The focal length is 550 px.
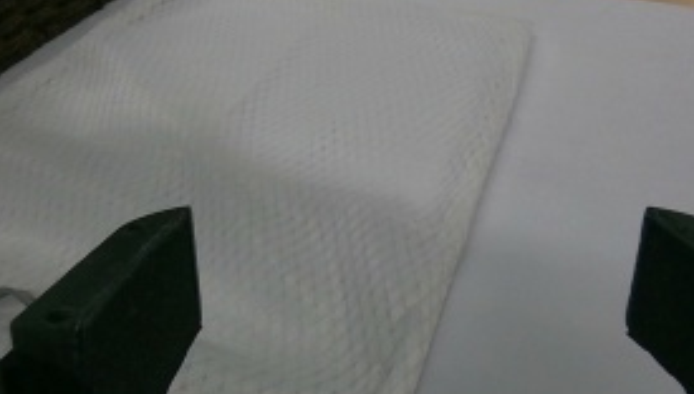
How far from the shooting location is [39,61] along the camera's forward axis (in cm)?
34.9

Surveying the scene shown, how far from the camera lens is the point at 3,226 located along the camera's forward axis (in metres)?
0.252

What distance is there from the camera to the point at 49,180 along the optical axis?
270 millimetres

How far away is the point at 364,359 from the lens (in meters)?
0.194

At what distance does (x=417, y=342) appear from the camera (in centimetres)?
19.8

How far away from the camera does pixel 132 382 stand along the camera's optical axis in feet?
0.244

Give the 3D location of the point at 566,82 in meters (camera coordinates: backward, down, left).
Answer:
(-0.307, -0.065, -0.125)

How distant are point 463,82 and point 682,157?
0.388ft

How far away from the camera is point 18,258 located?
0.784ft

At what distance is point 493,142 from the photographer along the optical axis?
0.273m

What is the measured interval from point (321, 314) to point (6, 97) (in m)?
0.238

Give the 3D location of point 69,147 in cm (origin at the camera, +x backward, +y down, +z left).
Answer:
(-28.6, -2.5, 14.2)

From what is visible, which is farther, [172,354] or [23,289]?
[23,289]

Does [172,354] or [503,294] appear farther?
[503,294]

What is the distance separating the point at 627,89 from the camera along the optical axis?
0.300m

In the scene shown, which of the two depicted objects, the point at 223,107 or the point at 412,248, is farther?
the point at 223,107

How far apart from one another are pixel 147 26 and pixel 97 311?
347 mm

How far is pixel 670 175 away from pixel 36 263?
28.6 cm

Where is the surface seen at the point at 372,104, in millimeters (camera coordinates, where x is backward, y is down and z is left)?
(-300, -50, -14)

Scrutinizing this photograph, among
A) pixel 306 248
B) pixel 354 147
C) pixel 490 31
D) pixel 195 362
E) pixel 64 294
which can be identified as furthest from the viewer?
pixel 490 31

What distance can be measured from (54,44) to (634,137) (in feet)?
1.174

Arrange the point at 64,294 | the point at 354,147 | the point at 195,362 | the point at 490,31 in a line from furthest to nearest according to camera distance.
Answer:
the point at 490,31 → the point at 354,147 → the point at 195,362 → the point at 64,294

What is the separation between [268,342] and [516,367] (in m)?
0.089
